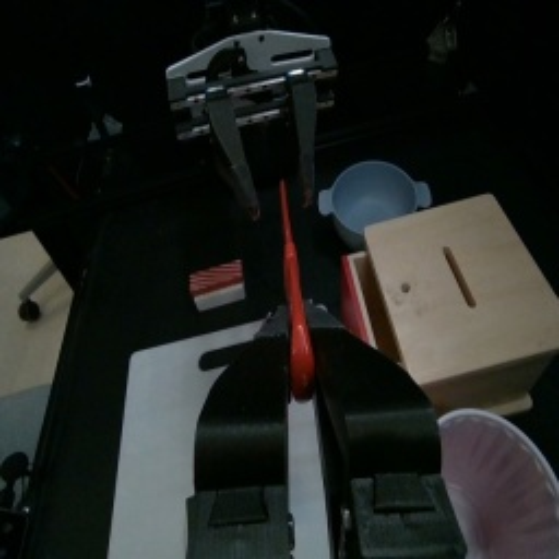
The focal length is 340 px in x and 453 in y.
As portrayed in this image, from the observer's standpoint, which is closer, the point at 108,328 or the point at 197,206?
the point at 108,328

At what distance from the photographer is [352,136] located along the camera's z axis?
0.624 metres

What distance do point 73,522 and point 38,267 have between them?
4.819 ft

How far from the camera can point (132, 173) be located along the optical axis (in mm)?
640

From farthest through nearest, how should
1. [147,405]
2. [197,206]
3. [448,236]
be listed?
[197,206], [147,405], [448,236]

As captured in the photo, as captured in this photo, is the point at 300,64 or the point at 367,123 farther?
the point at 367,123

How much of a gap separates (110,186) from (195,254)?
8.93 inches

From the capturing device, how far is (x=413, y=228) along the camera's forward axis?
35.9cm

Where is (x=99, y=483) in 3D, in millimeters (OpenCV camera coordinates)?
(-208, 173, 385)

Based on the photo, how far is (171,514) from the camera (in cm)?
36.0

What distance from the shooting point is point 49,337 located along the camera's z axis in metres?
1.323

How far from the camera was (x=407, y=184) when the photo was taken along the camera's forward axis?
489 millimetres

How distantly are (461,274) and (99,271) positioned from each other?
1.685ft

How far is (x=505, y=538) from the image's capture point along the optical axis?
0.929 ft

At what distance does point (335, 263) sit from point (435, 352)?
0.220m

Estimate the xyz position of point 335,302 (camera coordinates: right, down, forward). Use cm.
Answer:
(7.2, 2.2, 46.2)

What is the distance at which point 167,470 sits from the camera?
1.254ft

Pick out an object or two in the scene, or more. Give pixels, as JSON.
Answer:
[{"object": "blade", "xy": [287, 226]}]
